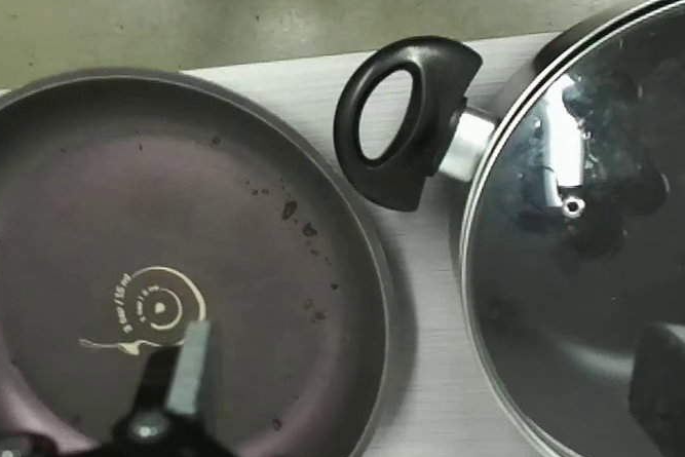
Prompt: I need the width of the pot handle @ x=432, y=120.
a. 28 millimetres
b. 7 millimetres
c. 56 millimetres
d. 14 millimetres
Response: c. 56 millimetres

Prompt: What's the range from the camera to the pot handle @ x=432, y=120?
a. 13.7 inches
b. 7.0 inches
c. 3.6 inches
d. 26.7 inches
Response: a. 13.7 inches

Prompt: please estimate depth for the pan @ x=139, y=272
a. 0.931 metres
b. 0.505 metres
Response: b. 0.505 metres

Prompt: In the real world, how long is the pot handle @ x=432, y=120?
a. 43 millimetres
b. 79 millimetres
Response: b. 79 millimetres

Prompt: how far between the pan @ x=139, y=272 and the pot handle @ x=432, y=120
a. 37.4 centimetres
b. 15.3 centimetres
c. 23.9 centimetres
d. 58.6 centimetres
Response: c. 23.9 centimetres

